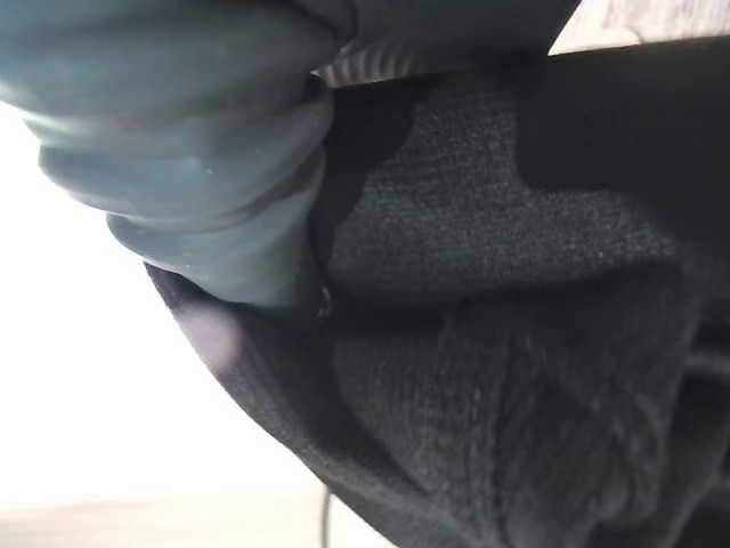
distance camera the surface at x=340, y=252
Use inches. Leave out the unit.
2.9

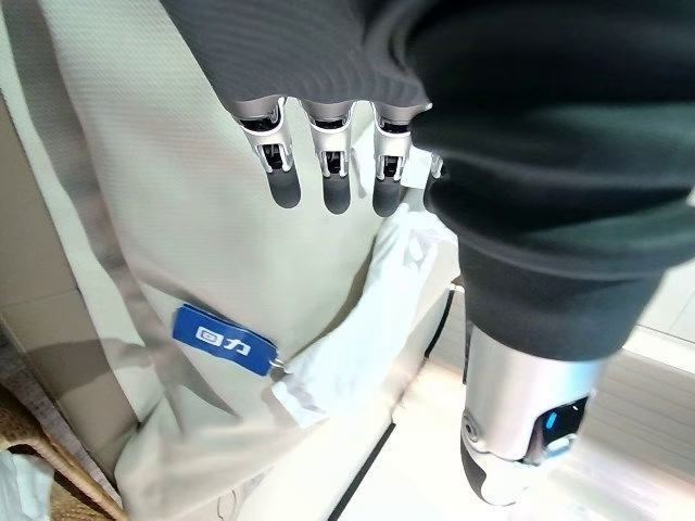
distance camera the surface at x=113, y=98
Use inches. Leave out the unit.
8.4

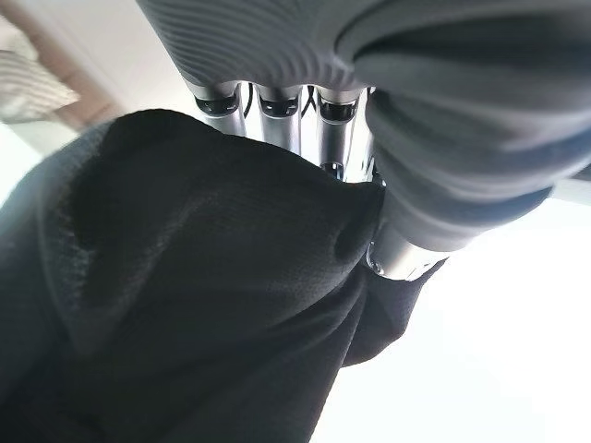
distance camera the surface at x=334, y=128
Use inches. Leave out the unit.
5.3

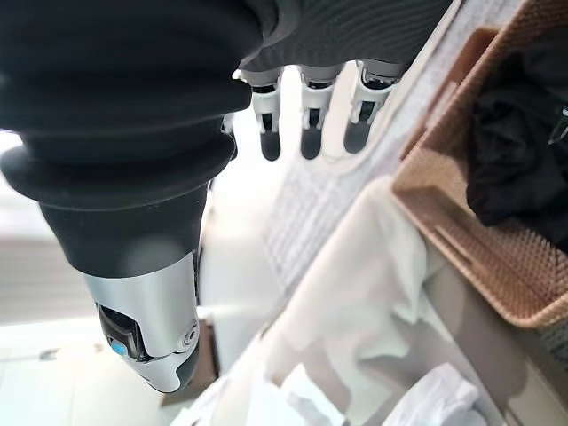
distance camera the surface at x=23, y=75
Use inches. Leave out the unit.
1.6

